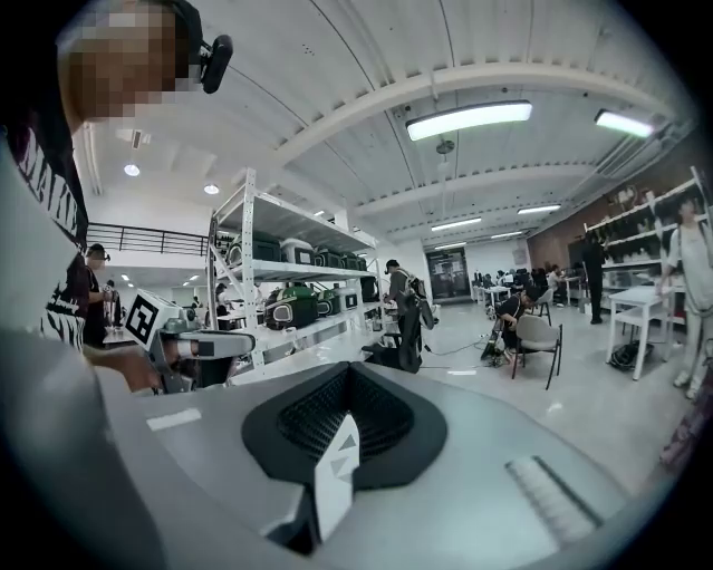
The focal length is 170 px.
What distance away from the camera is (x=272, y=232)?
4.520 ft

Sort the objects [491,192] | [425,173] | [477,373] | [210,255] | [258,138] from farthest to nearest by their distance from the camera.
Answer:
[491,192], [425,173], [477,373], [258,138], [210,255]

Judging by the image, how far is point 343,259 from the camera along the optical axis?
1.744 m

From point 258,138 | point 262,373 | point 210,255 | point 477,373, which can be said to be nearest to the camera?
point 262,373

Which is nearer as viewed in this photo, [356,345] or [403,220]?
[356,345]

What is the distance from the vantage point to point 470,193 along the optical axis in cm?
281.9

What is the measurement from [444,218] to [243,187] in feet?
15.471

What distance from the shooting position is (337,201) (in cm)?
262.9

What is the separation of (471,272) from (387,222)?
296.0 cm

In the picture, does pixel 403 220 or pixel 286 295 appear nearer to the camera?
pixel 286 295

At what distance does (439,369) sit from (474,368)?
47.5 centimetres

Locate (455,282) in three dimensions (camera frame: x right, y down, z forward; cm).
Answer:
(304.7, -6.0, 476.2)

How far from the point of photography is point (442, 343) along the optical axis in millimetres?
2916

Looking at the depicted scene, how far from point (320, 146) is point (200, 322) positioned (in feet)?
20.181

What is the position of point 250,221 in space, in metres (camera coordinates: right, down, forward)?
(-0.556, -0.333, 0.767)

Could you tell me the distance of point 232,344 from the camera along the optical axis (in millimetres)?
191

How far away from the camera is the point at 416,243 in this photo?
4785 millimetres

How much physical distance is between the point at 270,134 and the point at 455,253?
204.86 inches

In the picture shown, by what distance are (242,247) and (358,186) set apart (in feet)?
7.811

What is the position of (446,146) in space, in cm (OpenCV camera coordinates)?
(88.8, -134.6, 125.2)

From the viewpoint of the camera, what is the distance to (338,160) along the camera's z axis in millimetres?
1856

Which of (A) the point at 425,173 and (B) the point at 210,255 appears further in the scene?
(A) the point at 425,173

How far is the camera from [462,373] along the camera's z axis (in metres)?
1.813
